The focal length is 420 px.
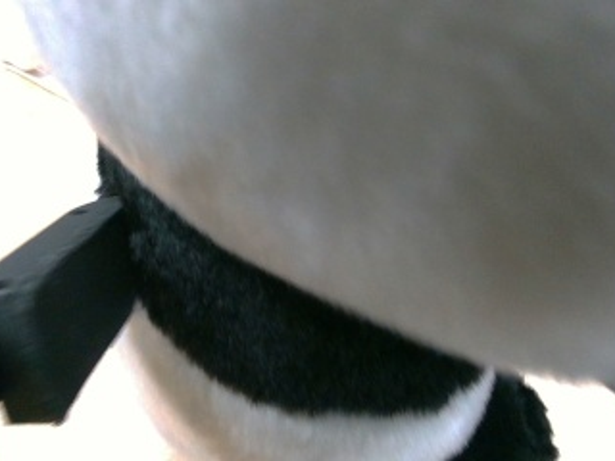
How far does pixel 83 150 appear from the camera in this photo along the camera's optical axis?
0.238 metres

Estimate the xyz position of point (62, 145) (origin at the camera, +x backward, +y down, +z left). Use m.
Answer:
(-0.241, -0.050, 0.144)

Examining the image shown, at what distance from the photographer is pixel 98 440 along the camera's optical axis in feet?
0.482

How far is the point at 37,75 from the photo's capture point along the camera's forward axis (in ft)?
0.924

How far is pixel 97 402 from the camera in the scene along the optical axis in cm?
15.5

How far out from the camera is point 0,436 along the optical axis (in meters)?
0.147

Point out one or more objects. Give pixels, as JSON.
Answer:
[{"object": "plush", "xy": [398, 173]}]

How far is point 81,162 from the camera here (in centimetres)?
23.2

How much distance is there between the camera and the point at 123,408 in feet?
0.504

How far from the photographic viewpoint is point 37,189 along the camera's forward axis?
21.9 centimetres

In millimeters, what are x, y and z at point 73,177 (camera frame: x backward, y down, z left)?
(-224, -29, 127)
